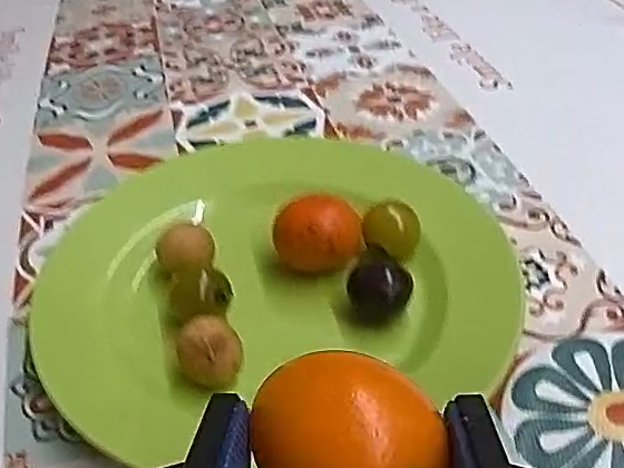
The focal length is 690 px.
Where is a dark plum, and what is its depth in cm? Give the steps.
Location: (379, 286)
Edge pixels: (355, 320), (398, 262)
Span in pixels = √((398 - 355)² + (320 - 262)²) = 72 px
Actual span ≈ 3.1 cm
Distance = focal length · actual span / span in pixels = 690 · 3.1 / 72 = 29.7 cm
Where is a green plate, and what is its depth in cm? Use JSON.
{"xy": [117, 363], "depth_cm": 27.0}
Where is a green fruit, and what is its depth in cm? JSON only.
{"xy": [391, 226], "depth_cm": 31.5}
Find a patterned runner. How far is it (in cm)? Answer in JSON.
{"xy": [242, 38], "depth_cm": 54.8}
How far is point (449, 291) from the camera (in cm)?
30.4
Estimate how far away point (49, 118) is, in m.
0.452
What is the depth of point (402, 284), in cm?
29.0
